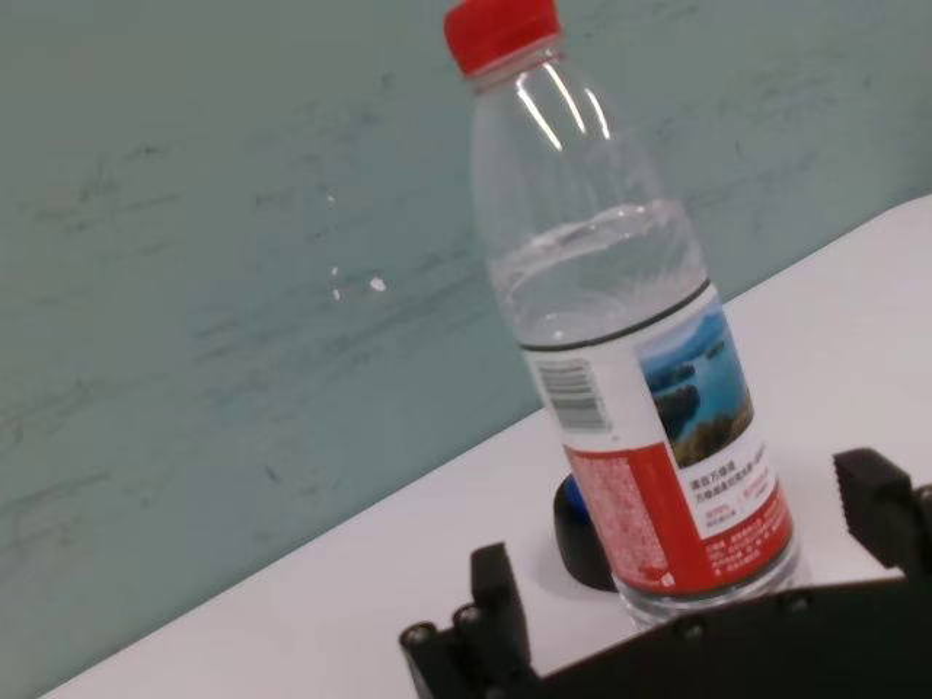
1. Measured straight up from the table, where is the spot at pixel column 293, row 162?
Relative to the table, the height of the spot at pixel column 293, row 162 is 21.0 cm.
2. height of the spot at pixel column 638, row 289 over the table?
The spot at pixel column 638, row 289 is 14.0 cm above the table.
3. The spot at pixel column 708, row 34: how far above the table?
The spot at pixel column 708, row 34 is 18.5 cm above the table.
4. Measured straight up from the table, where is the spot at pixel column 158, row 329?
Measured up from the table, the spot at pixel column 158, row 329 is at 15.4 cm.
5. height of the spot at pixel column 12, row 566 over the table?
Relative to the table, the height of the spot at pixel column 12, row 566 is 7.1 cm.
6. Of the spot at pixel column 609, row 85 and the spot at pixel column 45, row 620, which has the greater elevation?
Of the spot at pixel column 609, row 85 and the spot at pixel column 45, row 620, the spot at pixel column 609, row 85 is higher.
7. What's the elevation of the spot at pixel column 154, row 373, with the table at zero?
Relative to the table, the height of the spot at pixel column 154, row 373 is 13.2 cm.
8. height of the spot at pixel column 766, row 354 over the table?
Measured up from the table, the spot at pixel column 766, row 354 is at 0.0 cm.
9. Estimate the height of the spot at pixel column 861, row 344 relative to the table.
Relative to the table, the height of the spot at pixel column 861, row 344 is 0.0 cm.
